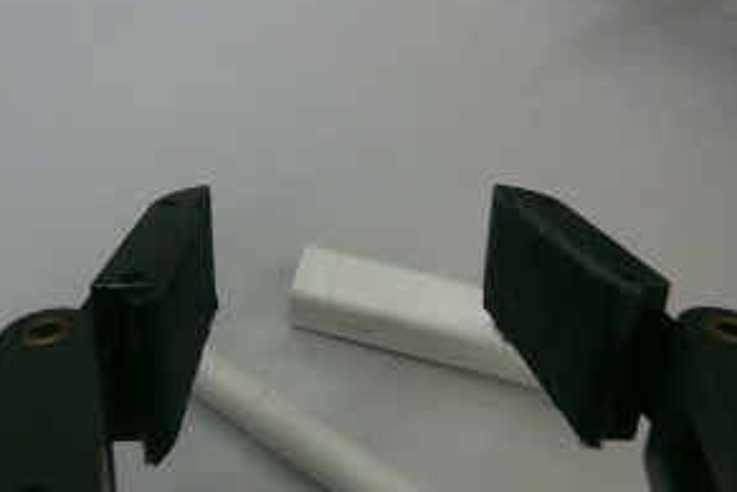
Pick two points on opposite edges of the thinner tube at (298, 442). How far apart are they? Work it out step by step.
True span ≈ 1.3 cm
Opposite edges: (286, 460), (316, 416)
Apparent span = √((316 - 286)² + (460 - 416)²) = 53 px
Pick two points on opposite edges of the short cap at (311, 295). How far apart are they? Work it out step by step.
True span ≈ 2.5 cm
Opposite edges: (305, 328), (321, 248)
Apparent span = √((321 - 305)² + (328 - 248)²) = 82 px
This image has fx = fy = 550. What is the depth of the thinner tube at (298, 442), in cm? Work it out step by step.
Distance from the camera = focal length · true span / apparent span = 550 · 1.3 / 53 = 13.5 cm
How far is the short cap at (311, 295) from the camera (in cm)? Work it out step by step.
Distance from the camera = focal length · true span / apparent span = 550 · 2.5 / 82 = 16.8 cm
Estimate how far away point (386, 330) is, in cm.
16.0
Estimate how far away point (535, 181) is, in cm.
22.4
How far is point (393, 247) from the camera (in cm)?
19.7
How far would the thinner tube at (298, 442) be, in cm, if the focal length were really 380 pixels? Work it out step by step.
Distance from the camera = focal length · true span / apparent span = 380 · 1.3 / 53 = 9.3 cm
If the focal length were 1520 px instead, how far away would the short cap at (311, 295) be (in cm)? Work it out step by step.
Distance from the camera = focal length · true span / apparent span = 1520 · 2.5 / 82 = 46.3 cm
